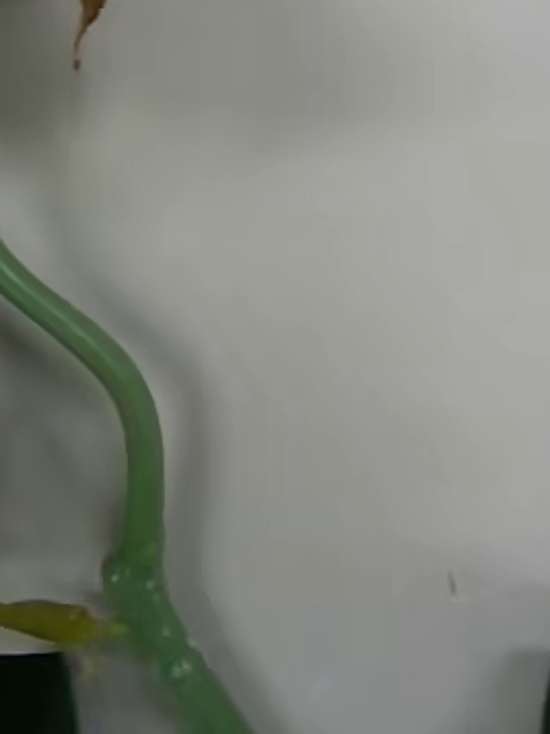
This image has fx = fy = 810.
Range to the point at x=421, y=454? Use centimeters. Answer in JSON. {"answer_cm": 10.1}
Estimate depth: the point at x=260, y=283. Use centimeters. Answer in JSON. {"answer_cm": 10.0}
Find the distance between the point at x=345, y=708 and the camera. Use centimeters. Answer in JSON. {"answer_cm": 10.6}
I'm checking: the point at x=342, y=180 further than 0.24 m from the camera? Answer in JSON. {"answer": false}
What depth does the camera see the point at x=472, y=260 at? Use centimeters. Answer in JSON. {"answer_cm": 9.8}
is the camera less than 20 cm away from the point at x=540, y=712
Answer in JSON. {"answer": true}
